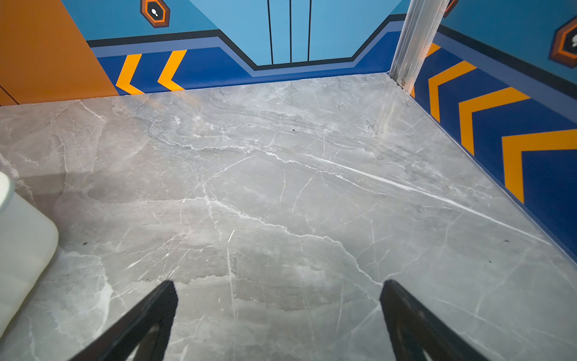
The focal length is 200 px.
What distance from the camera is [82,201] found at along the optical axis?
22.5cm

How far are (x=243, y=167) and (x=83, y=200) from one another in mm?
180

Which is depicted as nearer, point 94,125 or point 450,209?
point 450,209

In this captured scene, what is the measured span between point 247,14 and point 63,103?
37.3 centimetres

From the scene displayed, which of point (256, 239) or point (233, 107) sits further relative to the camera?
point (233, 107)

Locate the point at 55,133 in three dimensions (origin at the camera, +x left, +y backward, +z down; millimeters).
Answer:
(354, -313, -60)

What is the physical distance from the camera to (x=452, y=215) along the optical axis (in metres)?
0.194

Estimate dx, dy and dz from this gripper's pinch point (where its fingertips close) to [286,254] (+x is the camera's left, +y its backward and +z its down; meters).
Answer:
(-0.004, -0.083, 0.014)

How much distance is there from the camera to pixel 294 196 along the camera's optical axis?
0.711 ft

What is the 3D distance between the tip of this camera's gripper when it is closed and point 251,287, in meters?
0.079

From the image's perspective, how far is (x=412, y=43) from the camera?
38.0cm

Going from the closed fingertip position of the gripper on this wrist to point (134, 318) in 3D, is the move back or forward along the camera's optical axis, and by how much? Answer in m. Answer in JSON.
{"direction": "back", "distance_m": 0.026}

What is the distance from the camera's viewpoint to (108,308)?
0.514ft

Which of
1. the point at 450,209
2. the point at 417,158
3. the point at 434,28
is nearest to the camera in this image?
the point at 450,209

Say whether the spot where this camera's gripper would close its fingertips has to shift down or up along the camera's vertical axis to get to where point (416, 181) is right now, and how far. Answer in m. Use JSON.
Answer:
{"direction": "up", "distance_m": 0.044}

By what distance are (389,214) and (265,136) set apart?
6.99 inches

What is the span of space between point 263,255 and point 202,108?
265 mm

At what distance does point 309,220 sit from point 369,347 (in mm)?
97

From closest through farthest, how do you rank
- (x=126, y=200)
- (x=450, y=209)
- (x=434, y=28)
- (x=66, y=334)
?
(x=66, y=334)
(x=450, y=209)
(x=126, y=200)
(x=434, y=28)

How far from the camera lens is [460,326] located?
14.0cm

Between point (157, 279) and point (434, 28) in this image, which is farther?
point (434, 28)

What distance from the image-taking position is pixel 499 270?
162mm

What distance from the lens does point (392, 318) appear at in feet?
0.286

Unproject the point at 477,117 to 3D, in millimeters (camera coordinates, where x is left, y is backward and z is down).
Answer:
(-283, -293, -79)

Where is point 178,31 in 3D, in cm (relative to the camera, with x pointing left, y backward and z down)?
(18.7, -35.9, -23.9)

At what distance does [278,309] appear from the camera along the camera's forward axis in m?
0.152

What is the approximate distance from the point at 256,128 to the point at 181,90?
0.795 ft
